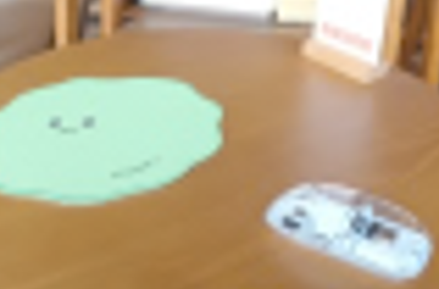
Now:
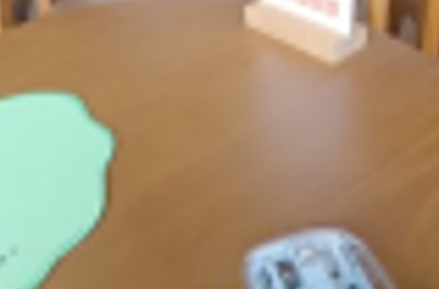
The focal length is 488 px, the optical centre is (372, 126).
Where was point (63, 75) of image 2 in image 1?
[170, 69]
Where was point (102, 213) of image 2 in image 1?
[223, 145]
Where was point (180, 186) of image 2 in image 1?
[271, 136]
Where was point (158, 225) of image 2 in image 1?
[260, 153]
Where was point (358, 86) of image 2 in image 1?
[382, 96]
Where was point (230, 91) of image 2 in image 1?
[297, 91]
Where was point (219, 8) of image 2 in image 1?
[279, 42]
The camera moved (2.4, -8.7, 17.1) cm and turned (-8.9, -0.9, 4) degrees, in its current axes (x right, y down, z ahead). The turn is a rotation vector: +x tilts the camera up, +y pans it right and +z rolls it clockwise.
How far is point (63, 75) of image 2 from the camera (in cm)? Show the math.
In image 1: (170, 69)
Lens distortion: too large to triangulate
Estimated depth ≈ 34.4 cm
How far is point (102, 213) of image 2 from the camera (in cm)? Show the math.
In image 1: (223, 145)
Lens distortion: too large to triangulate
Estimated depth ≈ 24.0 cm
